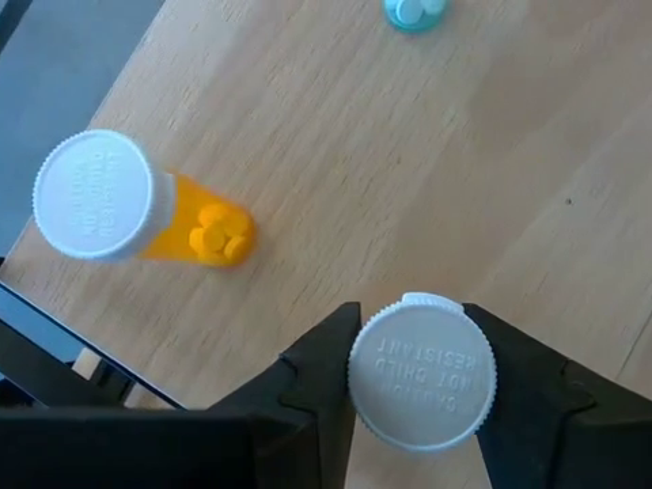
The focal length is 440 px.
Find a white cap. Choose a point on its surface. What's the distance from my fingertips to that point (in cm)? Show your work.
Where the fingertips would meet: pixel (417, 325), depth ≈ 11.0 cm
White cap: pixel (423, 371), depth ≈ 7.6 cm
Ahead = object depth - fingertip depth = 7.6 - 11.0 = -3.4 cm
Right of the fingertips ≈ -0.2 cm
Down from the fingertips ≈ 0.2 cm
Straight-line distance = √(ahead² + right² + down²) = √((-3.4)² + (-0.2)² + 0.2²) = 3.4 cm
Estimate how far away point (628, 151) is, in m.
0.14
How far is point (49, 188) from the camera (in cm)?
8.8
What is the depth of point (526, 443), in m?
0.07
